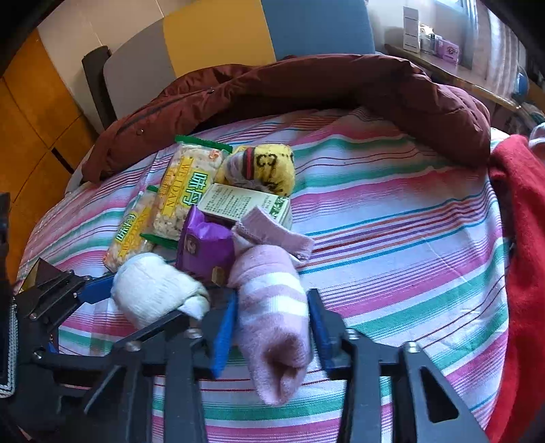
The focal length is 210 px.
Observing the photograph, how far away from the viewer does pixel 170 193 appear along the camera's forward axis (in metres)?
0.165

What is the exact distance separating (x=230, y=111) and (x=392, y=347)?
0.320 m

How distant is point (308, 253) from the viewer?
143 mm

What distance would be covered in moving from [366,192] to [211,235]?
137 millimetres

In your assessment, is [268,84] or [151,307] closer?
[151,307]

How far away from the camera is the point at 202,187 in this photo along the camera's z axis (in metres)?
0.169

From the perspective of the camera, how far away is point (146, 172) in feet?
0.842

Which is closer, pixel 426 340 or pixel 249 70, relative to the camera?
pixel 426 340

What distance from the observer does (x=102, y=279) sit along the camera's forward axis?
121mm

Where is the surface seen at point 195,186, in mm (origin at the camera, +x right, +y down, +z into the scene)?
(-66, -45, 168)

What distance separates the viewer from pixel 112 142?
22.8 cm

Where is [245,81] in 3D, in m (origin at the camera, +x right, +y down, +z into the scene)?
(-0.034, -0.208, 0.218)

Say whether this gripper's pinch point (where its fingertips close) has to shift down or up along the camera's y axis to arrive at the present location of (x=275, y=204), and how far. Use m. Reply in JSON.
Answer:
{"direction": "up", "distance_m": 0.061}

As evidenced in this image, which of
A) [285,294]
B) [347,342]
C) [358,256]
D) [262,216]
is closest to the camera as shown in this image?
[347,342]

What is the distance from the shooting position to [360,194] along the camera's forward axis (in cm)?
17.2

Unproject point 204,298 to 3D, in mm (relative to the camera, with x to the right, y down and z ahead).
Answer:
(-44, 39, 129)

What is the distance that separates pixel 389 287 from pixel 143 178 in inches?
12.50

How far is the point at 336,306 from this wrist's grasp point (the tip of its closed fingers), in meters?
0.044

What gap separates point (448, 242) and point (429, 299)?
0.185 ft

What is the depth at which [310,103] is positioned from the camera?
9.70 inches

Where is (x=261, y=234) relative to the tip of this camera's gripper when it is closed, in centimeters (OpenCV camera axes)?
(-0.7, -3.9, -0.5)

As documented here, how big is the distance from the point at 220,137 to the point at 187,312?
0.754 feet

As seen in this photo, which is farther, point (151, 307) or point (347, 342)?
point (151, 307)

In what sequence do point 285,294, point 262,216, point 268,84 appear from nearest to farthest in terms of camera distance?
point 285,294 < point 262,216 < point 268,84

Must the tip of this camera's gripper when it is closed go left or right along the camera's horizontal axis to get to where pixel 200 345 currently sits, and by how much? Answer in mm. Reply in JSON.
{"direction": "left", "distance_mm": 29}

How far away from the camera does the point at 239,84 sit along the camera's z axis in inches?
8.74

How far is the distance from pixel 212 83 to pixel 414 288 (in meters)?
0.446
